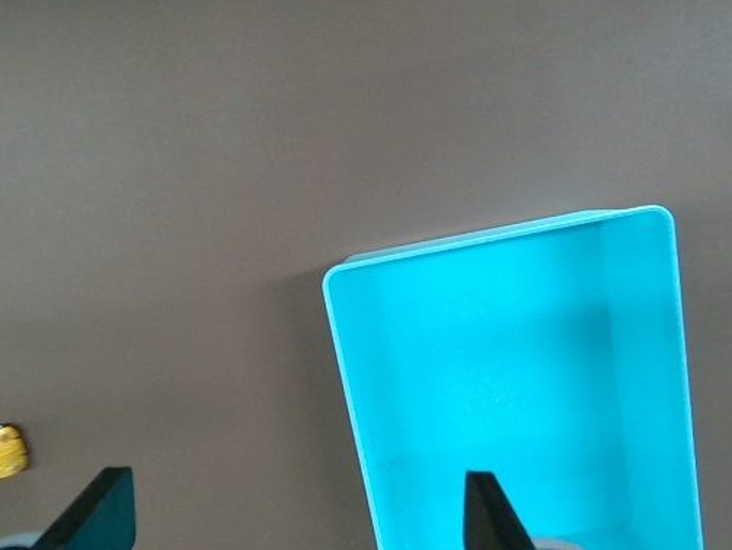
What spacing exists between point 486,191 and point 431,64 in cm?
11.3

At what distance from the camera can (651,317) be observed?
0.43 metres

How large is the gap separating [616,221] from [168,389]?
0.41 m

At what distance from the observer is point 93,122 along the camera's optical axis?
18.42 inches

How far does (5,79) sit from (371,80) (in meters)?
0.31

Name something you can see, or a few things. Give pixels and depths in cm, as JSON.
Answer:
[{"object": "turquoise bin", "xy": [512, 408], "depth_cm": 51.4}]

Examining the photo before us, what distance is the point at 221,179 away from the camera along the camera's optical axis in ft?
1.56

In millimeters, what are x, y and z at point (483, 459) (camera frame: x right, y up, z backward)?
(108, -170, -523)

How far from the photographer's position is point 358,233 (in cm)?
48.6

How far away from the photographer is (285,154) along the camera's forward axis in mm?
474

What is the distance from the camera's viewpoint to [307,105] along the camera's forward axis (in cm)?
46.7

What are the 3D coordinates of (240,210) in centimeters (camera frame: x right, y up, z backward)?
(-10.8, 5.6, -48.1)

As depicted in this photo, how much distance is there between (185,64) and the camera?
460 mm

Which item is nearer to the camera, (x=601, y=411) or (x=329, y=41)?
(x=329, y=41)

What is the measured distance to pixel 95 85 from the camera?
0.46 metres

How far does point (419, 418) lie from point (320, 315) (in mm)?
132

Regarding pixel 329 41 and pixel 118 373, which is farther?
pixel 118 373
